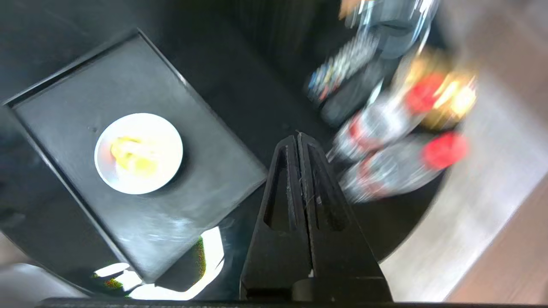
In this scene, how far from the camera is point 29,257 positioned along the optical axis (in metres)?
0.390

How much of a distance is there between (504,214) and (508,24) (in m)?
0.914

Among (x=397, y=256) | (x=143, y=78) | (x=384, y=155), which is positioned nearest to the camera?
(x=384, y=155)

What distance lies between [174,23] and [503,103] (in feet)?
4.295

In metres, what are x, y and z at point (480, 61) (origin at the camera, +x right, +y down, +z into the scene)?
(0.901, -0.411, 1.191)

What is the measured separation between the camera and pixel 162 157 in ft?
1.427

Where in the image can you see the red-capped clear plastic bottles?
(393,141)

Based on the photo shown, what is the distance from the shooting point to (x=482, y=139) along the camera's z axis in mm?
1080

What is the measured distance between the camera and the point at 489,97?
3.748ft

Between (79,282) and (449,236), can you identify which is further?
(449,236)

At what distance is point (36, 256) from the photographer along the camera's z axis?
0.391m

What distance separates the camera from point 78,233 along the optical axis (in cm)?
40.7

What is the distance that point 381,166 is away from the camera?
376 millimetres

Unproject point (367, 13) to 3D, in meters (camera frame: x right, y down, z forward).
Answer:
(0.207, -0.319, 0.612)

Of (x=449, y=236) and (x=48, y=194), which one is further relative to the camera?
(x=449, y=236)

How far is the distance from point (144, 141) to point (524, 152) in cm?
137.3

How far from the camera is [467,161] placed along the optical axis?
1068 millimetres

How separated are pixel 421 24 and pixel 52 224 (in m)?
0.794
